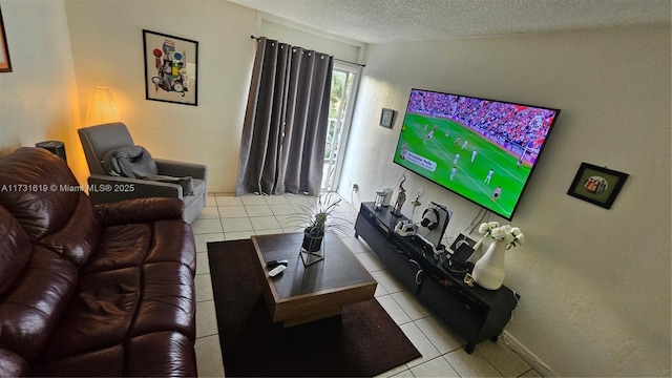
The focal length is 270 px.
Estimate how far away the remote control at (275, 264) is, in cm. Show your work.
Edges: (266, 266), (288, 262)
True size across the line of sight ~ 15.3 cm
Size in pixels = sqrt((288 - 266)**2 + (266 - 262)**2) = 22 px
Depth = focal length * true size / size in pixels = 270 * 15.3 / 22 = 187.8 cm
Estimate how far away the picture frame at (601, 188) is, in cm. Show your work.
Edges: (574, 176), (619, 192)
True size across the line of sight ~ 28.4 cm
Size in pixels = sqrt((619 - 574)**2 + (192 - 176)**2) = 48 px
Depth = focal length * true size / size in pixels = 270 * 28.4 / 48 = 159.8 cm
